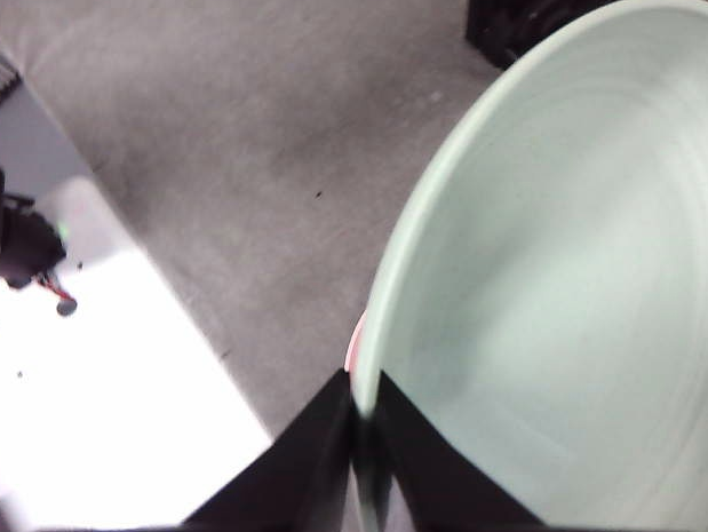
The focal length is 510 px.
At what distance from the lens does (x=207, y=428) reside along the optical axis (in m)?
0.420

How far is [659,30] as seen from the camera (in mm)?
131

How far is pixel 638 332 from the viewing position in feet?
0.547

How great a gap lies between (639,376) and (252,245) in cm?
33.8

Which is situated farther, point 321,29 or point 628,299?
point 321,29

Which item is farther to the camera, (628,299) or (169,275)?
(169,275)

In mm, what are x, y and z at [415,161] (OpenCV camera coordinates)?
(54, -91, 447)

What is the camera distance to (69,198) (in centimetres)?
48.3

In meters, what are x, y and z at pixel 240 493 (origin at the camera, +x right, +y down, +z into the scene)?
(-0.016, 0.032, 0.074)

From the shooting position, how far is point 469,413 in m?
0.140

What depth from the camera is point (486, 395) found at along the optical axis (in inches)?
5.71

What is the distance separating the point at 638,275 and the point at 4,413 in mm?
493

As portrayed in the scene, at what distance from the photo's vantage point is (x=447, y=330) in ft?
0.432

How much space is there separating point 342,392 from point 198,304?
361mm

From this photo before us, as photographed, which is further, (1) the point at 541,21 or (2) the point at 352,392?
(1) the point at 541,21

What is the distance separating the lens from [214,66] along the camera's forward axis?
0.496 meters

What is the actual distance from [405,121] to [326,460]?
409 millimetres

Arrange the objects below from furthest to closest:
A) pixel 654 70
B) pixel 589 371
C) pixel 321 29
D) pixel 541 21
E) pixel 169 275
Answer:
pixel 321 29
pixel 169 275
pixel 541 21
pixel 589 371
pixel 654 70

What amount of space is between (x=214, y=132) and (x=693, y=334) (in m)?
0.417

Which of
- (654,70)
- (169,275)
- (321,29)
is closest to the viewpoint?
(654,70)

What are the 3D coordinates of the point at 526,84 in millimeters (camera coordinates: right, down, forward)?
(38, -40, 115)

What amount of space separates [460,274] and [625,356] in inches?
2.90

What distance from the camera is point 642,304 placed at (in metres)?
0.164
